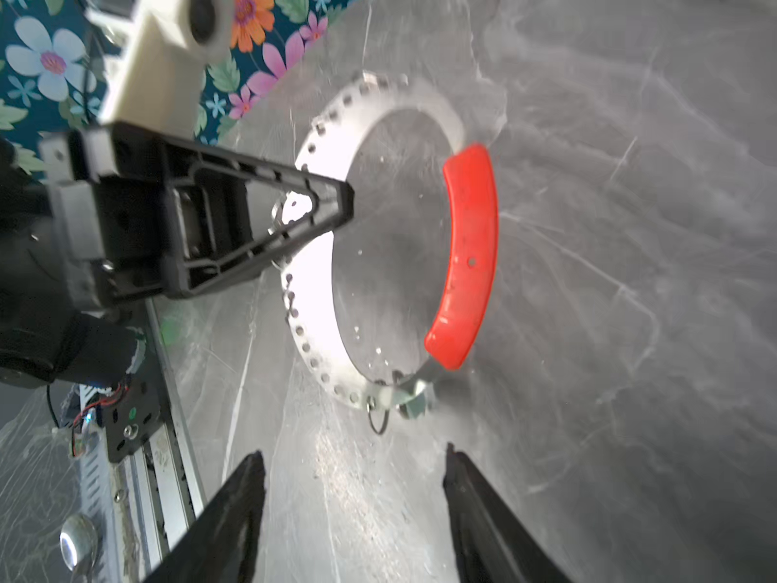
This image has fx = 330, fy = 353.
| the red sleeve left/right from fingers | right: 4.6 centimeters |
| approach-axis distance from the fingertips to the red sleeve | 5.3 centimeters |
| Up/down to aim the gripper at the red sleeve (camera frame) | up |
